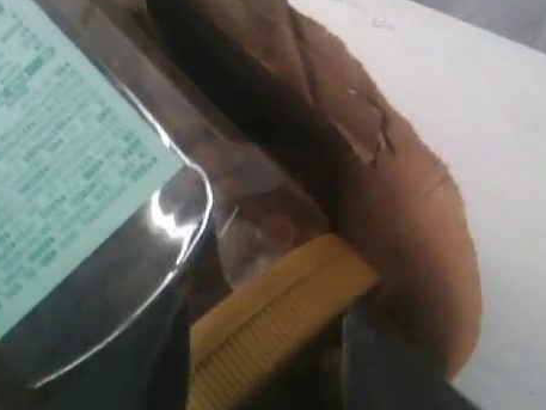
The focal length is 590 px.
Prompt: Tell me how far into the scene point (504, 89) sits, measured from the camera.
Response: The range from the camera to point (504, 89) is 18.6 in.

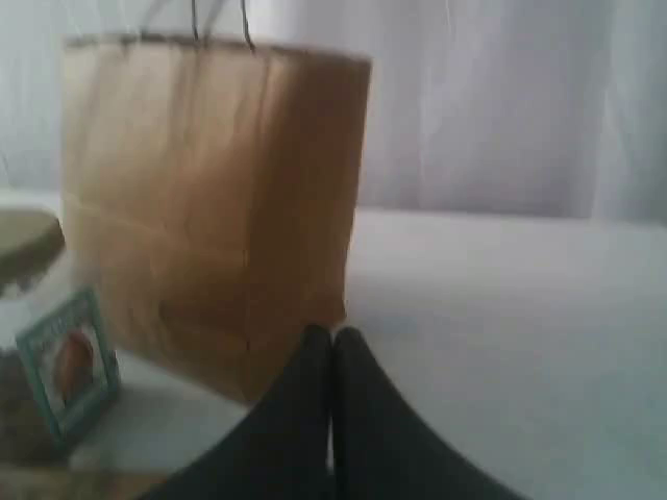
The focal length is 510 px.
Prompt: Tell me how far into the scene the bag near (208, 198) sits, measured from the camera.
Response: The range from the camera to the bag near (208, 198) is 13.5 in.

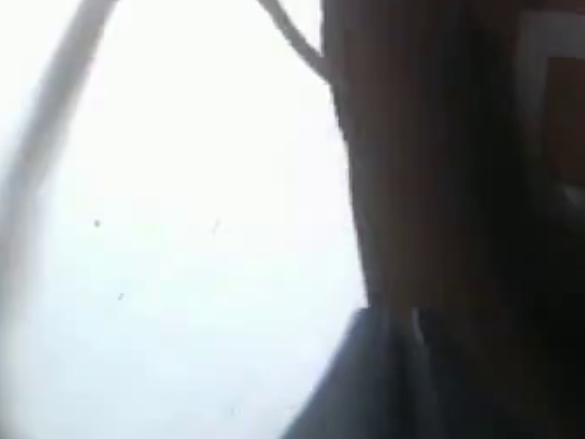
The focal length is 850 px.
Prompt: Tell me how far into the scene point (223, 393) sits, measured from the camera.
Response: The range from the camera to point (223, 393) is 18.3 in.

